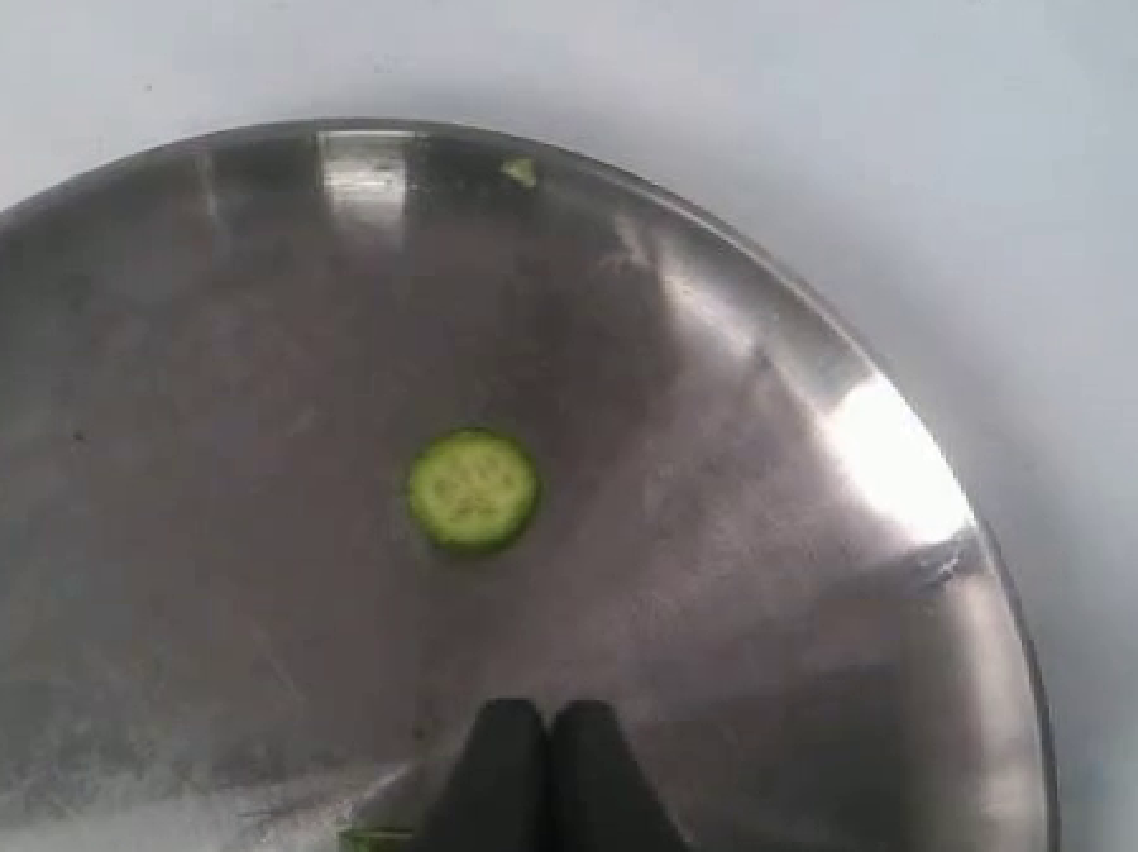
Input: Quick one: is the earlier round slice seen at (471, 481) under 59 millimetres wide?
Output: yep
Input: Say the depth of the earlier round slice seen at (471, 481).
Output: 25.6 centimetres
